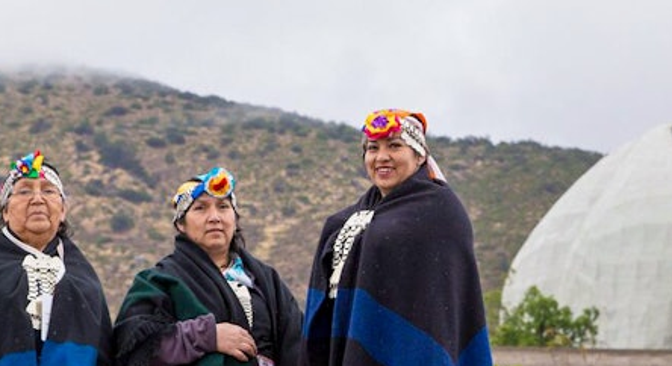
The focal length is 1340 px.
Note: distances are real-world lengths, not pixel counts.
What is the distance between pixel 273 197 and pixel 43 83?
53.0 ft

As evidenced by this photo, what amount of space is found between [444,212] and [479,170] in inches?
1797

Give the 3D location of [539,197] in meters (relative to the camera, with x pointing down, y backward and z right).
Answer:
(0.49, -46.05, 7.01)

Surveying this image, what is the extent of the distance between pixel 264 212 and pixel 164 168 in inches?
209

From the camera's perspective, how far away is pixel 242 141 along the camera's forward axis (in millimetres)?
50079

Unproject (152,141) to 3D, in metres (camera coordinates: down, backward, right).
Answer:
(-1.47, -48.44, -6.52)

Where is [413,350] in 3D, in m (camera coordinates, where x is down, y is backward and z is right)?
(0.52, -4.15, 0.24)

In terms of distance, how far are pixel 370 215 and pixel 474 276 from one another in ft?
1.29

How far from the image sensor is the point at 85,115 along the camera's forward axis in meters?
51.3

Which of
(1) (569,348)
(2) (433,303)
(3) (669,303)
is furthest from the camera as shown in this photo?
(3) (669,303)

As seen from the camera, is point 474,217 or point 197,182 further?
point 474,217

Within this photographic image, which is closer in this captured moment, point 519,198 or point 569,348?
point 569,348

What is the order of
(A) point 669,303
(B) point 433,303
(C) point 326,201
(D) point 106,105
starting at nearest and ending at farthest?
(B) point 433,303, (A) point 669,303, (C) point 326,201, (D) point 106,105

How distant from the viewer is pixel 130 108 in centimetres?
5345

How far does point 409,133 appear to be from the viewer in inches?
173

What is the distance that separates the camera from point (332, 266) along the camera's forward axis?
446cm

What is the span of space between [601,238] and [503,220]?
56.7 feet

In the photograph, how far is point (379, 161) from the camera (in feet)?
14.4

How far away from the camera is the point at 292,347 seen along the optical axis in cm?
466

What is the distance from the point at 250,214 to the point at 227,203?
38.1 meters

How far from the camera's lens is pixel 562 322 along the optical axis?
1004 inches

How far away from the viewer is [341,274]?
435cm

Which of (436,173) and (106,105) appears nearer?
(436,173)
